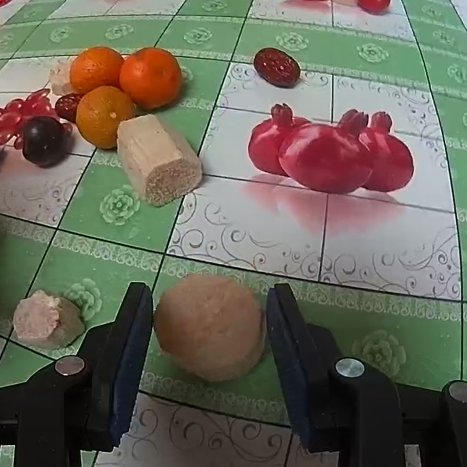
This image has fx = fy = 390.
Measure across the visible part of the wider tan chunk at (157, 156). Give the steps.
Physical size: about 4.1 cm
Edges: (137, 118), (178, 197)
Size in the image = sqrt((178 - 137)^2 + (197 - 118)^2) = 89 px
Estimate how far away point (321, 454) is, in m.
0.110
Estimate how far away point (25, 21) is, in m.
0.328
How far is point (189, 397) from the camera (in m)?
0.129
